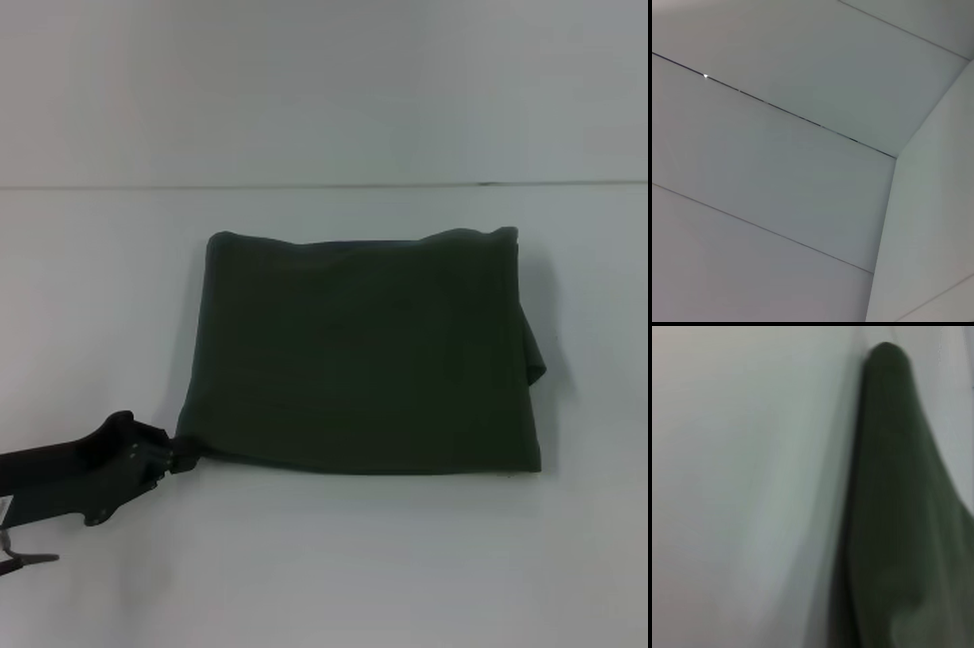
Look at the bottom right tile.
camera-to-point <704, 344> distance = 14.7cm
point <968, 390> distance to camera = 103.9cm
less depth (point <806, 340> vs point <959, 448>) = point <806, 340>
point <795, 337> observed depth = 21.2cm
